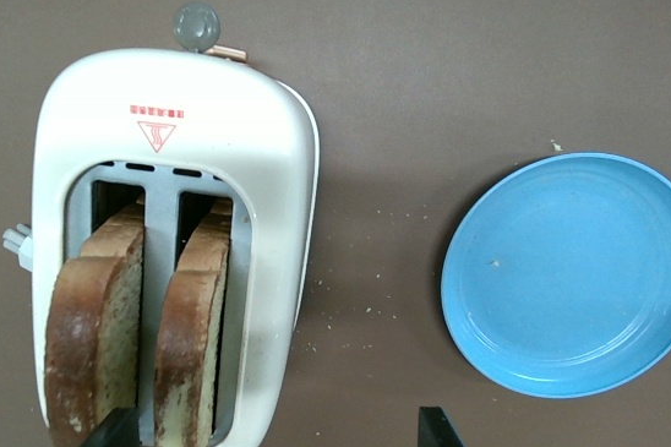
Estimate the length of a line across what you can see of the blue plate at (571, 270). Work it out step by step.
Real size ≈ 19.6 cm
Opposite edges: (569, 154), (569, 396)
Size in the image = 396 - 154 = 242 px
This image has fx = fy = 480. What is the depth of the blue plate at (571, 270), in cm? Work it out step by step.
Distance = focal length * real size / size in the image = 480 * 19.6 / 242 = 38.9 cm
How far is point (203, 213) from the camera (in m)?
0.247
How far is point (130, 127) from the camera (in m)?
0.208
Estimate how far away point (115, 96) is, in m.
0.205
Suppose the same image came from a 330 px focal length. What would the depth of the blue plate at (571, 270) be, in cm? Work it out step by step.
Distance = focal length * real size / size in the image = 330 * 19.6 / 242 = 26.7 cm
